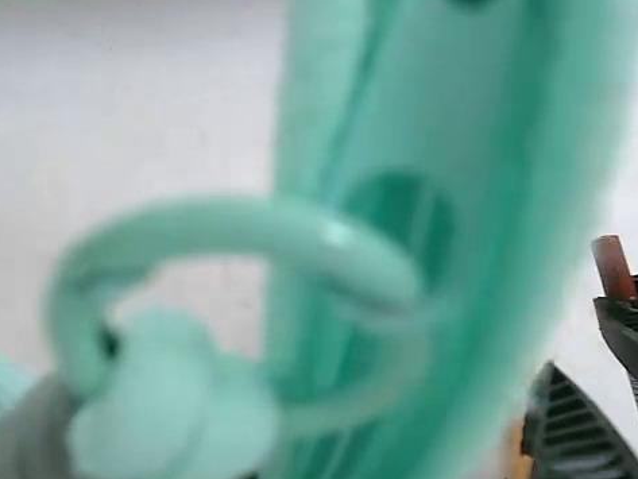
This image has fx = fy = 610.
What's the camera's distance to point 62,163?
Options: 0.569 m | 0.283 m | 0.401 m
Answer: 0.283 m
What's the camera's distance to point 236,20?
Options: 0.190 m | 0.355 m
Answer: 0.355 m
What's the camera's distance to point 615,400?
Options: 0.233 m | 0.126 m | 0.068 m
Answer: 0.233 m
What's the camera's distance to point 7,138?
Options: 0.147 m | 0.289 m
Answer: 0.289 m
